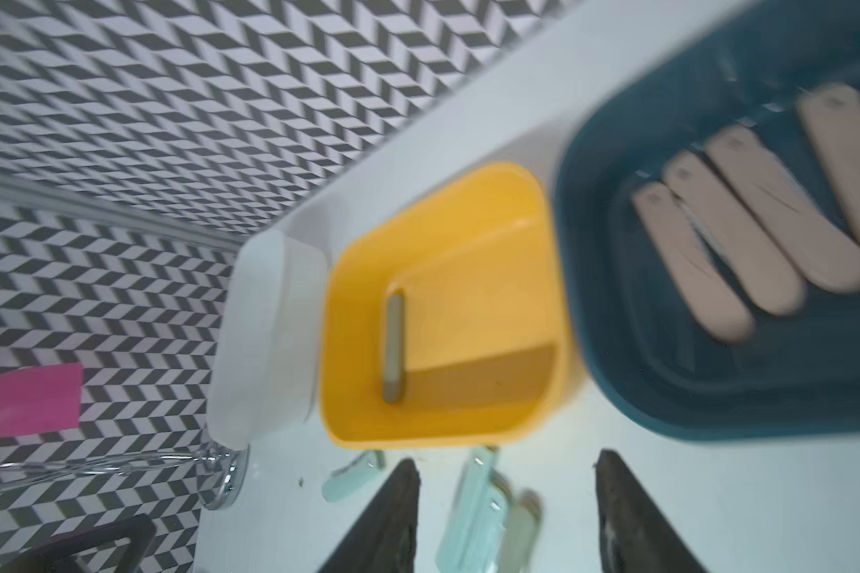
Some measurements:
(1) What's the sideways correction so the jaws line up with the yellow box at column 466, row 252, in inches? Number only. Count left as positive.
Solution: 0.4
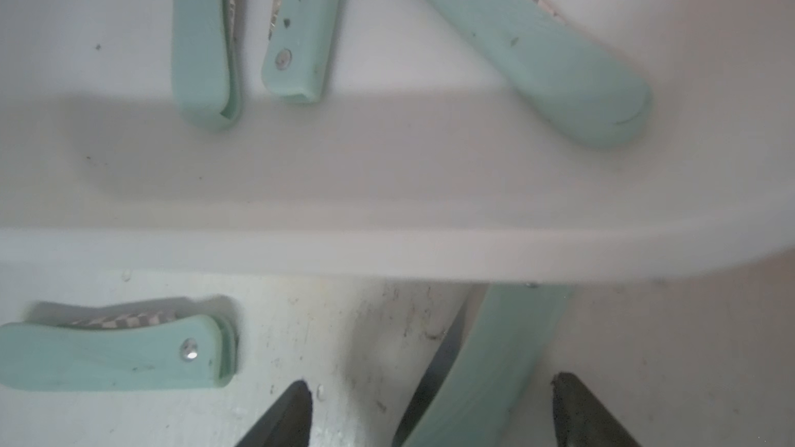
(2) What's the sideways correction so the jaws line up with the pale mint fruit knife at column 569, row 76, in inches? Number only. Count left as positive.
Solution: -1.7
